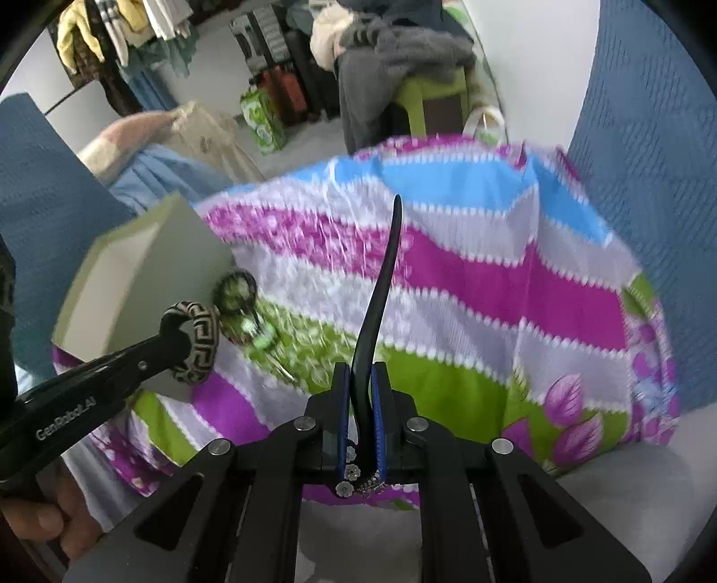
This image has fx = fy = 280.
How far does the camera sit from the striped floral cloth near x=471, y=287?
21.9 centimeters
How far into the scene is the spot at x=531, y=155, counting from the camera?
20.5 centimeters
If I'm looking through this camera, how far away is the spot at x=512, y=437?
14.7 centimeters
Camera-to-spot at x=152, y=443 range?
20.5 centimeters
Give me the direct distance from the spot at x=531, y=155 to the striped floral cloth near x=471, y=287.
15.4 centimeters
